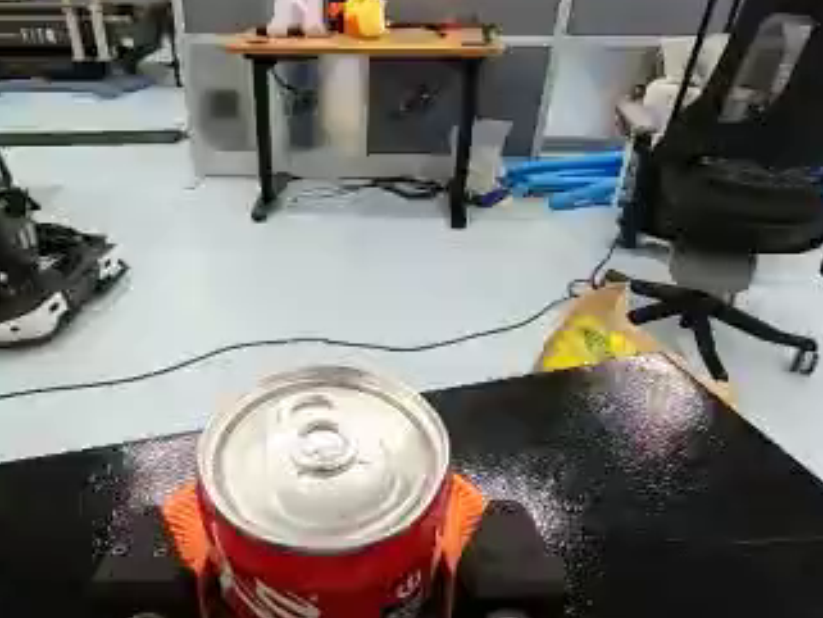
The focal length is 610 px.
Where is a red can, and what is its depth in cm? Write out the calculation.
Position in the image: (324, 480)
Opposite edges: (219, 561), (434, 561)
Size in the image = 434 − 219 = 215 px
True size ≈ 4.9 cm
Depth = focal length × true size / size in the image = 610 × 4.9 / 215 = 13.9 cm
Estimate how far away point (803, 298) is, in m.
2.145
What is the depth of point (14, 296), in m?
1.896
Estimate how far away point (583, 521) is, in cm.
32.4
